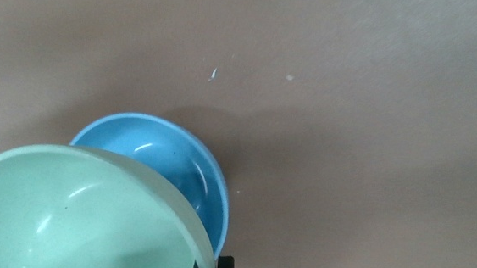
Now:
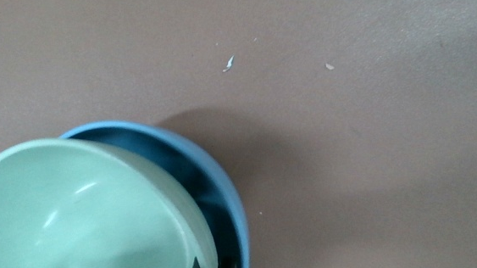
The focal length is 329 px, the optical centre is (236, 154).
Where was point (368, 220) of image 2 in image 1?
[320, 197]
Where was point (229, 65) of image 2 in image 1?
[213, 76]
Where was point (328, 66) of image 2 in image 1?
[288, 77]
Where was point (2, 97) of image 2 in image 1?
[32, 98]
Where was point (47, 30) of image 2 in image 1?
[70, 46]
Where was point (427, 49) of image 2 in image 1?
[362, 65]
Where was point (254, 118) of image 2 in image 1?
[232, 117]
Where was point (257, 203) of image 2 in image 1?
[234, 183]
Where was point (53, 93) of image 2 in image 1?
[74, 96]
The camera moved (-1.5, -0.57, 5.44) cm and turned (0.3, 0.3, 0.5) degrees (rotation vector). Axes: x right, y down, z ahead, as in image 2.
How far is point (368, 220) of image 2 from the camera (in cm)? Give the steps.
In image 1: (320, 197)
Lens distortion: small
With the camera's turn undone = (320, 197) rotated by (-0.3, -0.3, -0.5) degrees = (319, 198)
Shift in x = 319 - 368 = -49 px
Pixels from centre = 319 - 236 = 83 px
Depth = (focal length * move right - pixels from centre * move ahead) / shift = (329 * (-1.5) - 83 * 5.44) / (-49) = (-493.5 - 451.52) / (-49) = -945.02 / (-49) = 19.3 cm
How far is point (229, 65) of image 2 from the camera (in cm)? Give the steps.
In image 1: (213, 76)
Lens distortion: small
With the camera's turn undone = (213, 76) rotated by (-0.3, -0.3, -0.5) degrees = (211, 78)
Shift in x = 211 - 229 = -18 px
Pixels from centre = 211 - 236 = -25 px
Depth = (focal length * move right - pixels from centre * move ahead) / shift = (329 * (-1.5) - (-25) * 5.44) / (-18) = (-493.5 - (-136)) / (-18) = -357.5 / (-18) = 19.9 cm
